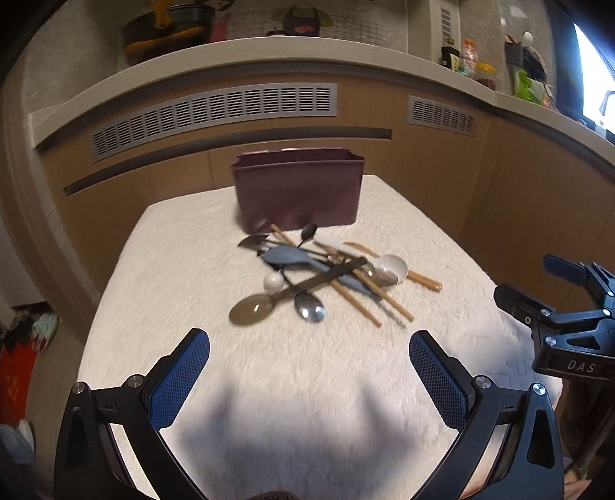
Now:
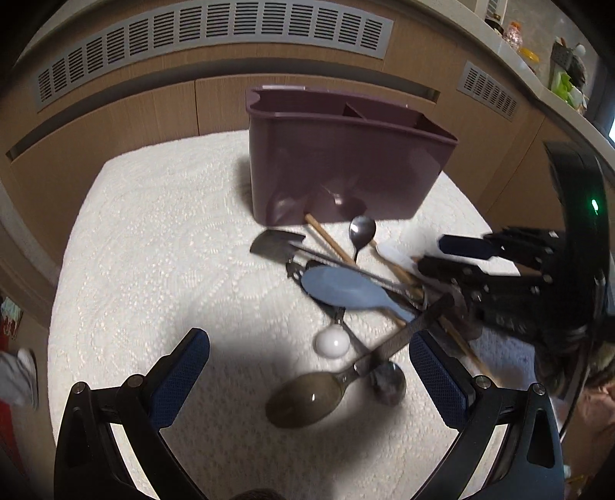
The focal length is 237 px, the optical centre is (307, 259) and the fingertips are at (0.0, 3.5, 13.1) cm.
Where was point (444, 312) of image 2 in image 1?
[358, 267]
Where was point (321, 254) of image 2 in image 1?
[276, 242]
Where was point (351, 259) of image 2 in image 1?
[296, 244]
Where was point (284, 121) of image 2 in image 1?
[253, 171]
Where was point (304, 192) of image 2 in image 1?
[268, 210]
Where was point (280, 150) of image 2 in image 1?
[254, 188]
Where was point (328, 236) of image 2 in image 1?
[283, 233]
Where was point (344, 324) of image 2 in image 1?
[284, 274]
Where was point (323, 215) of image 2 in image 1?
[286, 226]
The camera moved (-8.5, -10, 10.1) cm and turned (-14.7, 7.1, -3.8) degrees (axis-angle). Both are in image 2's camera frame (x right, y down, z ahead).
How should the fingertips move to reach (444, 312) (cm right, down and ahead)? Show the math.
Match in image 1: (358, 267)
Lens distortion: too large to triangulate
Depth ≈ 16.6 cm
Right of the camera ≈ 11.1 cm
Down from the camera ≈ 4.3 cm
Offset = (right, down, depth) − fingertips = (11.1, 4.3, 16.6) − (0.0, 3.5, 13.1) = (11.1, 0.8, 3.5) cm
Between the fingers? no
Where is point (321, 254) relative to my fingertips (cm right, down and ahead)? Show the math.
Match in image 1: (276, 242)
Lens distortion: small
Corrected for the turn = (276, 242) rotated by (14.7, -7.1, 3.8) degrees = (246, 174)
Parallax in y = 174 − 254 = -80 px
Pixels from centre = 174 − 259 = -85 px
Depth = (focal length × move down − pixels from centre × move ahead) ÷ parallax = (237 × (-10) − (-85) × 10.1) ÷ (-80) = (-2370 − (-858.5)) ÷ (-80) = -1511.5 ÷ (-80) = 18.9 cm
Right of the camera = (x − centre x) × depth ÷ focal length = (321 − 307) × 18.9 ÷ 237 = 1.1 cm
Down from the camera = (y − centre y) × depth ÷ focal length = (254 − 259) × 18.9 ÷ 237 = -0.4 cm
Offset = (right, down, depth) − fingertips = (1.1, -0.4, 18.9) − (0.0, 3.5, 13.1) = (1.1, -3.9, 5.8) cm
Between the fingers? no
